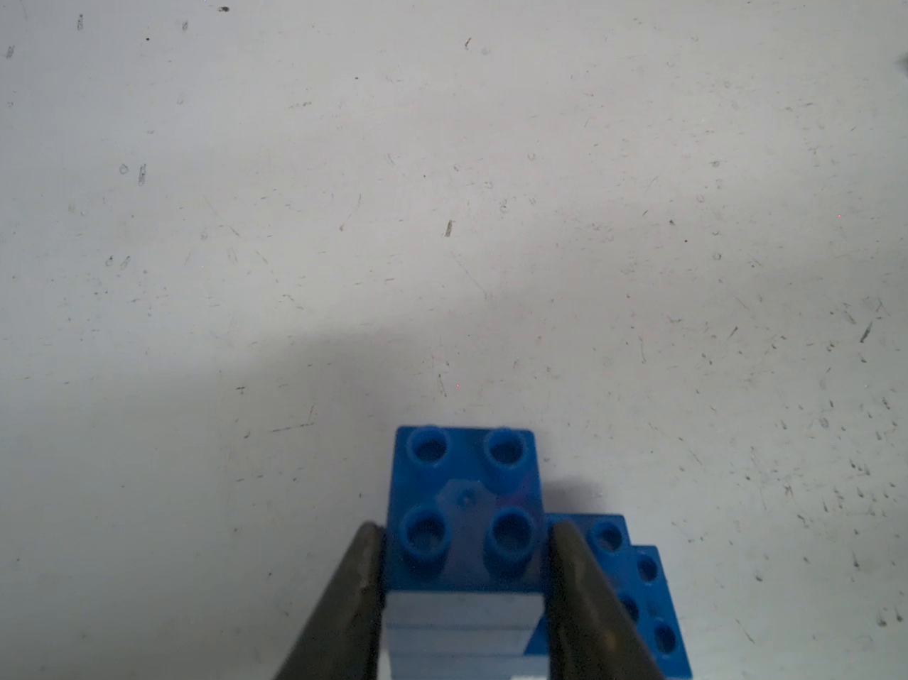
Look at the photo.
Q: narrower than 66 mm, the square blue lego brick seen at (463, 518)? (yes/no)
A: Yes
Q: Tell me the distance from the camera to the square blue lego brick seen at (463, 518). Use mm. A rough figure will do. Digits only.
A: 90
